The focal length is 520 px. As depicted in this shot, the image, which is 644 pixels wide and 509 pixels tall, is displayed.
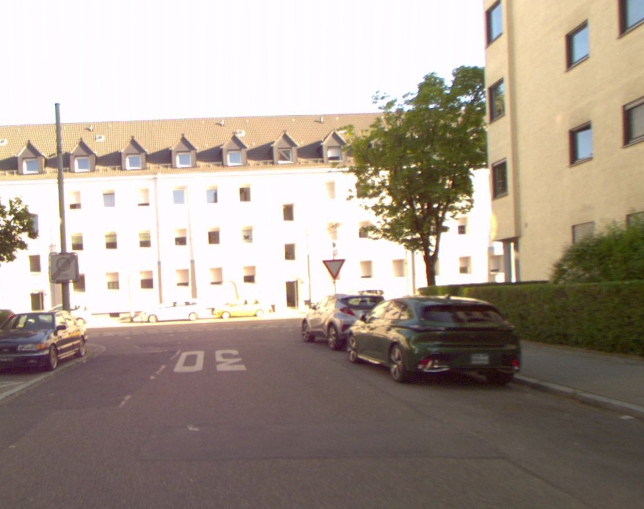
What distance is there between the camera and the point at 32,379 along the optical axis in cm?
1004

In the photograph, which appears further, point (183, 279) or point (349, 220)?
point (349, 220)

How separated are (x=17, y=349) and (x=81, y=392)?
259 cm

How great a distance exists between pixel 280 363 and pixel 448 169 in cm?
1251

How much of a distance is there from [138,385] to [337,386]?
3693 mm

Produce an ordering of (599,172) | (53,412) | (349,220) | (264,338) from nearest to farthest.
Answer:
(53,412), (599,172), (264,338), (349,220)

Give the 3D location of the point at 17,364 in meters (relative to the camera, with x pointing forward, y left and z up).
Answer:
(9.77, 6.56, -2.32)

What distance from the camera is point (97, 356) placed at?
14371 millimetres

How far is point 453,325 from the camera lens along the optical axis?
8.72m

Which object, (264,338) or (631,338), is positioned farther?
(264,338)

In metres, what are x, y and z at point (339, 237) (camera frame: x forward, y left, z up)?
(41.92, -0.65, 1.21)

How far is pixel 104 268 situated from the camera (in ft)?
117

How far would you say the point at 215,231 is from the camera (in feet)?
128

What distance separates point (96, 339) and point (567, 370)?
16.7 metres

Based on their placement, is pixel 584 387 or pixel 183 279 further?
pixel 183 279

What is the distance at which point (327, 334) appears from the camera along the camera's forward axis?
14698mm

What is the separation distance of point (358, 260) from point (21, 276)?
83.1ft

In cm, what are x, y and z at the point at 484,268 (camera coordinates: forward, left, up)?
(4509, -1126, -129)

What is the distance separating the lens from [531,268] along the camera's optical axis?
771 inches

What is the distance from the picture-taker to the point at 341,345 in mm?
13951

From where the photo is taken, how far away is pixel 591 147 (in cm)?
1794

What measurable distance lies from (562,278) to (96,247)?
3032 centimetres

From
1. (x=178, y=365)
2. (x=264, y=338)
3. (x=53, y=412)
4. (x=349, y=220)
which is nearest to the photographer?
(x=53, y=412)
